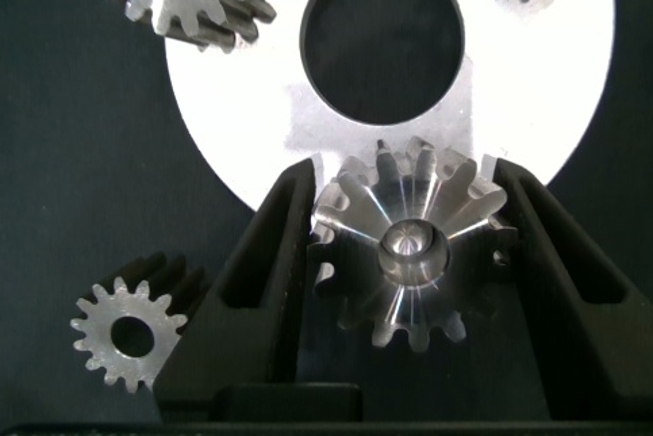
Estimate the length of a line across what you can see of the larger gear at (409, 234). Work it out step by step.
True size ≈ 4.4 cm
Edge pixels: (365, 319), (453, 151)
Size in pixels = √((453 − 365)² + (319 − 151)²) = 190 px
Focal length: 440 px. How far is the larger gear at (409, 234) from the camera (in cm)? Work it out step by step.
Depth = focal length × true size ÷ size in pixels = 440 × 4.4 ÷ 190 = 10.2 cm
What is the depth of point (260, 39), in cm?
13.2
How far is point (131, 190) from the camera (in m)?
0.159
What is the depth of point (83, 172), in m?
0.159
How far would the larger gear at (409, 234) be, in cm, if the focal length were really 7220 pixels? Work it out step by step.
Depth = focal length × true size ÷ size in pixels = 7220 × 4.4 ÷ 190 = 167.2 cm
